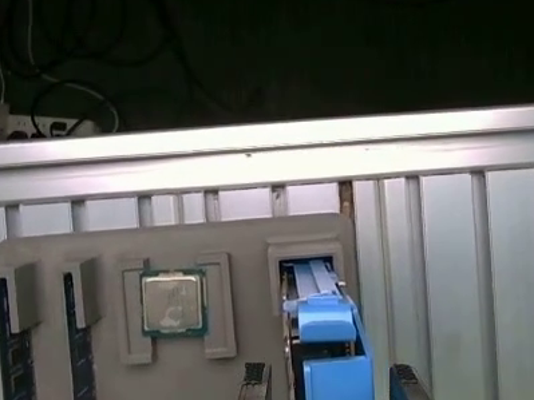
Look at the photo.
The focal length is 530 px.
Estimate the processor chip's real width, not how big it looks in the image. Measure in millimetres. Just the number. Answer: 34
